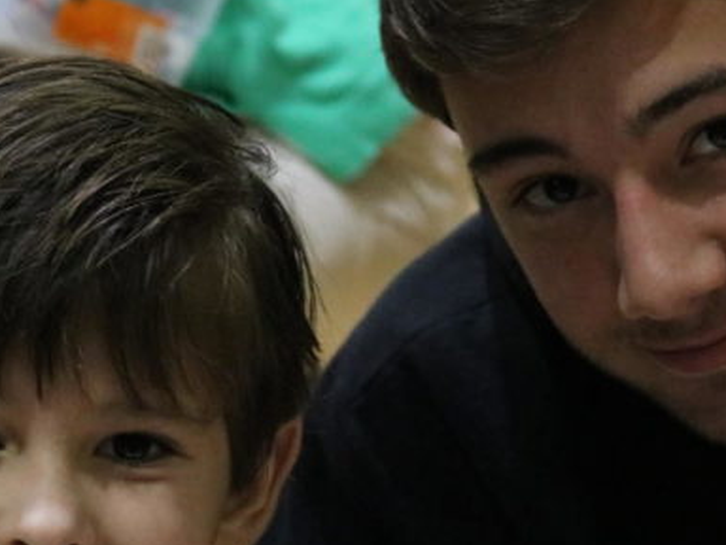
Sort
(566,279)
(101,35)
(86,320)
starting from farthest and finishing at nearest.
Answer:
(101,35), (566,279), (86,320)

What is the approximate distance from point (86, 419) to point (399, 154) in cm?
129

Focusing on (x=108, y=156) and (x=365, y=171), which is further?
(x=365, y=171)

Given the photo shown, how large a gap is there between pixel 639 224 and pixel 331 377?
343 millimetres

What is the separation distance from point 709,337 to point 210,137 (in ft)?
0.99

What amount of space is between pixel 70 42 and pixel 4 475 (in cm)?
117

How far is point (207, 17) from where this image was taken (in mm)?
2133

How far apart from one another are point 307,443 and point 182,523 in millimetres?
357

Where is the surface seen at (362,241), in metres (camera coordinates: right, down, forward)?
(0.00, -0.03, 2.26)

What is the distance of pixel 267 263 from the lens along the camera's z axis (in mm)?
1109

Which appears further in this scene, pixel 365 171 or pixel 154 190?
pixel 365 171

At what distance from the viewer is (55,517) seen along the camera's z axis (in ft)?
3.30

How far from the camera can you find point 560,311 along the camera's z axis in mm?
1237

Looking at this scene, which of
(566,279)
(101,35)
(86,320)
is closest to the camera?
(86,320)

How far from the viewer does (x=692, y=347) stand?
1202mm

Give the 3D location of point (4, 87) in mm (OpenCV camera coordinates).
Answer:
(-186, -96, 1110)

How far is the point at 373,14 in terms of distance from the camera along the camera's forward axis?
2.27 m

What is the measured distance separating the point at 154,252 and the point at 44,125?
9 centimetres

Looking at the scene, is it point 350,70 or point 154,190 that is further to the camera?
point 350,70

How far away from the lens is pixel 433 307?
141 centimetres

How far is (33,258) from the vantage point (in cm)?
103

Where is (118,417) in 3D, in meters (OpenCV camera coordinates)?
(-0.12, 0.07, 1.04)

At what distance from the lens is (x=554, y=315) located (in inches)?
49.1
